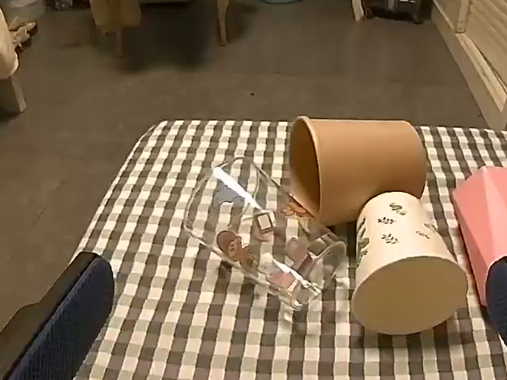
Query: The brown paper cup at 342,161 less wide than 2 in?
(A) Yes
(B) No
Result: B
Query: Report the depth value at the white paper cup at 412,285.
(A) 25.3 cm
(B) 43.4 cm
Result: A
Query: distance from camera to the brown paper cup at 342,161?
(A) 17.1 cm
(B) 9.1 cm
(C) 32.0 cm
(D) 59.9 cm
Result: C
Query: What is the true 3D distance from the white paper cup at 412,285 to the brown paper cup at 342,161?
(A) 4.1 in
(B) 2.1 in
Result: A
